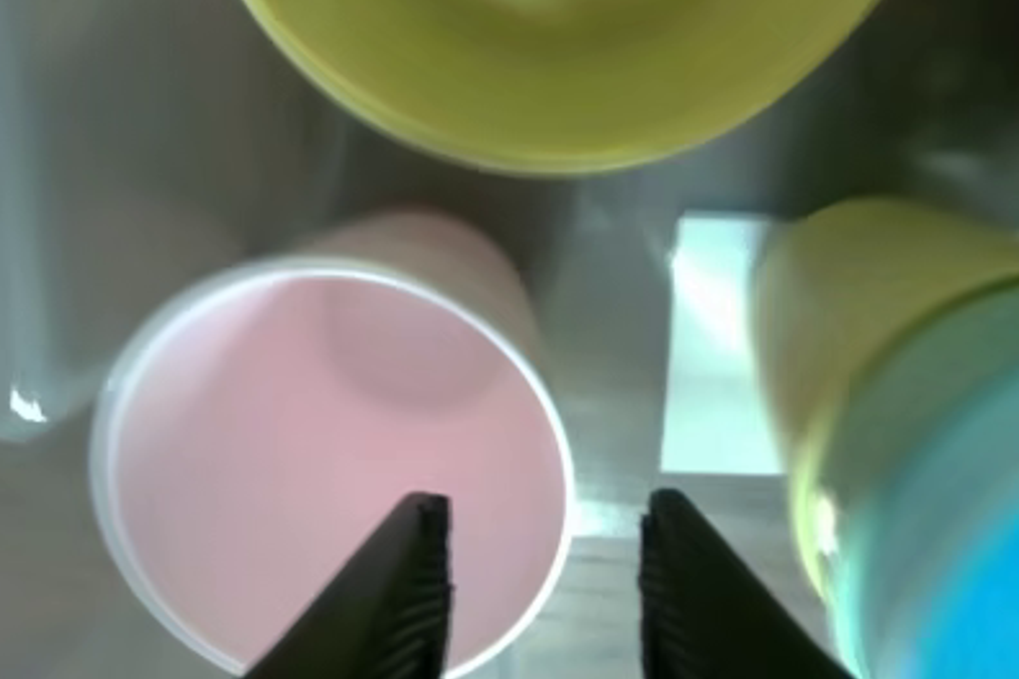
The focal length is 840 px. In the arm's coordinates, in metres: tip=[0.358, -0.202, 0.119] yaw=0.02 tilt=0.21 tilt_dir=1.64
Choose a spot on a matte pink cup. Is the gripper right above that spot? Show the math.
Matte pink cup: at (328, 389)
Where the gripper would land: (527, 251)
Error right in the picture ~ -0.052 m
Error up in the picture ~ -0.034 m
Picture right, in the arm's axes = (cos(yaw), sin(yaw)) = (cos(0.02), sin(0.02)) = (1.000, 0.020)
Picture up, in the arm's axes = (-sin(yaw), cos(yaw)) = (-0.020, 1.000)
Move = error right * picture right + error up * picture up = -0.052 * (1.000, 0.020) + (-0.034) * (-0.020, 1.000) = (-0.051, -0.035) m
New position = tip + move = (0.358, -0.202) + (-0.051, -0.035) = (0.307, -0.237) m
Length of the move = sqrt((-0.051)**2 + (-0.035)**2) = 0.062 m
Lined up (within 0.02 m)? 0.062 >= 0.02, so no
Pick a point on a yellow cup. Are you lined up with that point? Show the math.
Yellow cup: at (876, 263)
Where the gripper would land: (527, 251)
Error right in the picture ~ 0.065 m
Error up in the picture ~ 0.015 m
Picture right, in the arm's axes = (cos(yaw), sin(yaw)) = (cos(0.02), sin(0.02)) = (1.000, 0.020)
Picture up, in the arm's axes = (-sin(yaw), cos(yaw)) = (-0.020, 1.000)
Move = error right * picture right + error up * picture up = 0.065 * (1.000, 0.020) + 0.015 * (-0.020, 1.000) = (0.065, 0.016) m
New position = tip + move = (0.358, -0.202) + (0.065, 0.016) = (0.423, -0.186) m
Length of the move = sqrt(0.065**2 + 0.016**2) = 0.067 m
Lined up (within 0.02 m)? 0.067 >= 0.02, so no
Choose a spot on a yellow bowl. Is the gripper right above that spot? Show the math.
Yellow bowl: at (515, 96)
Where the gripper would land: (527, 251)
Error right in the picture ~ -0.003 m
Error up in the picture ~ 0.044 m
Picture right, in the arm's axes = (cos(yaw), sin(yaw)) = (cos(0.02), sin(0.02)) = (1.000, 0.020)
Picture up, in the arm's axes = (-sin(yaw), cos(yaw)) = (-0.020, 1.000)
Move = error right * picture right + error up * picture up = -0.003 * (1.000, 0.020) + 0.044 * (-0.020, 1.000) = (-0.004, 0.044) m
New position = tip + move = (0.358, -0.202) + (-0.004, 0.044) = (0.354, -0.158) m
Length of the move = sqrt((-0.004)**2 + 0.044**2) = 0.044 m
Lined up (within 0.02 m)? 0.044 >= 0.02, so no
